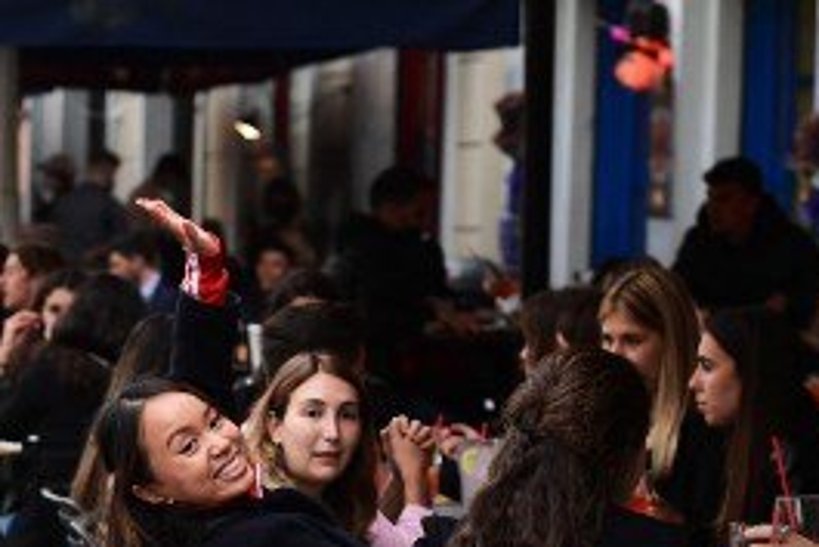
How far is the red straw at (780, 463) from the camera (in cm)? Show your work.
Edge pixels: (775, 436), (786, 496)
Actual size ≈ 12.7 cm
Size in pixels = sqrt((786 - 775)^2 + (496 - 436)^2) = 61 px
Focal length ≈ 3600 px
Depth = focal length * actual size / size in pixels = 3600 * 12.7 / 61 = 749.5 cm
